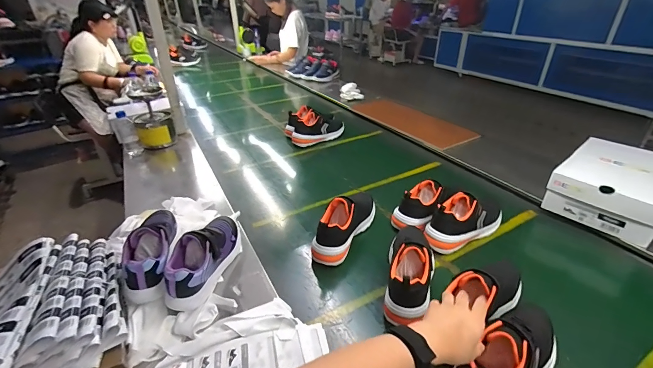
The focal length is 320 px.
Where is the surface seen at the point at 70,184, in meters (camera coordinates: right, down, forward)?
(-1.729, 0.001, 2.142)

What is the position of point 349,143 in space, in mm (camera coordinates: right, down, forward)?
(95, -172, 1333)

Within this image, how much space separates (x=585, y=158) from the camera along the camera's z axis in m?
0.858

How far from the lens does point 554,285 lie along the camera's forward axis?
36.99 inches

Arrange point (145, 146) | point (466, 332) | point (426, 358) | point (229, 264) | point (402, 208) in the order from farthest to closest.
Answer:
point (145, 146)
point (402, 208)
point (229, 264)
point (466, 332)
point (426, 358)

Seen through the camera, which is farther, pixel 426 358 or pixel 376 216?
pixel 376 216

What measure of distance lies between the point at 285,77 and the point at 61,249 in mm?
2159

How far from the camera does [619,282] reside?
2.534 feet

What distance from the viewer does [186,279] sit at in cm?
57.5

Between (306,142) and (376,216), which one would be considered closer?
(376,216)

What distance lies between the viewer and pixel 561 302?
2.990ft

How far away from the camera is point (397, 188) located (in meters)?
1.012

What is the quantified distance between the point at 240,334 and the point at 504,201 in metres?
0.779

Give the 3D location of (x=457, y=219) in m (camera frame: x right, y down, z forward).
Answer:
(0.305, 0.083, 0.738)

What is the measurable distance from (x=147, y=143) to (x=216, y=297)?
85.2 cm

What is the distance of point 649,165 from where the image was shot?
2.692 feet

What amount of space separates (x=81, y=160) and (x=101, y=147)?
166 mm

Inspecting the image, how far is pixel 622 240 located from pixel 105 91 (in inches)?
106.14

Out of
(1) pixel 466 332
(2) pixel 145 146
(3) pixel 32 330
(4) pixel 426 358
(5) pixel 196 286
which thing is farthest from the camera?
(2) pixel 145 146

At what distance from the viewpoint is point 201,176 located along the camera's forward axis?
132.4cm

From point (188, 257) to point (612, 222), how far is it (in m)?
0.970

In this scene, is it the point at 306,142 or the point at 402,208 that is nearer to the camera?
the point at 402,208

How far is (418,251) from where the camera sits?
0.613m
